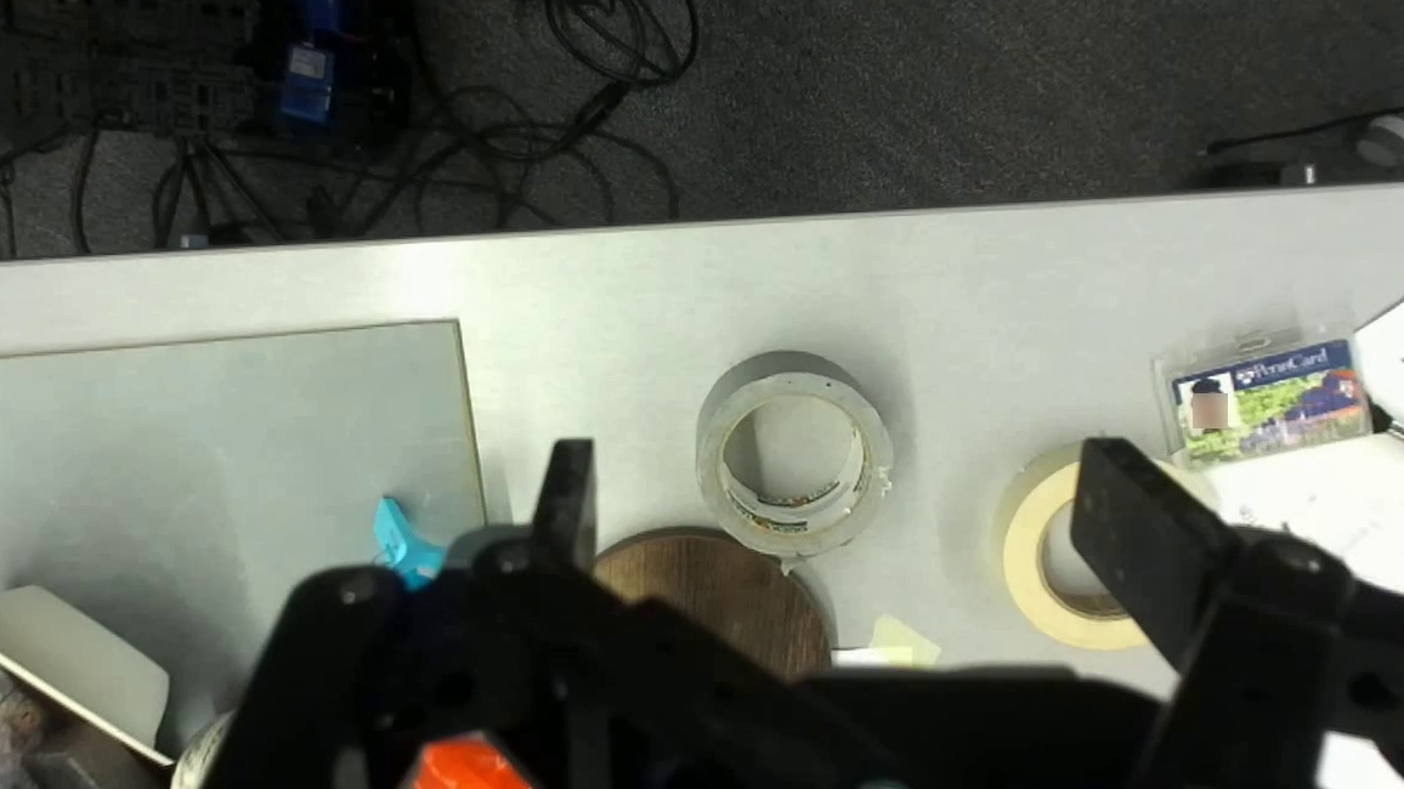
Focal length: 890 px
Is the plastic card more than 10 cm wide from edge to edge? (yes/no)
No
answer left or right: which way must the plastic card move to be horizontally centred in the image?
left
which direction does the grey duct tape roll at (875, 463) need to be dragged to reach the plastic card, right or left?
right
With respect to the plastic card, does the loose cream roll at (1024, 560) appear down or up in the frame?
down
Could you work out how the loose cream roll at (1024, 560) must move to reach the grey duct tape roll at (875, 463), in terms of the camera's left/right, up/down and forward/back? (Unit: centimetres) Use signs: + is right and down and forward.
[-9.2, -5.9, -3.3]
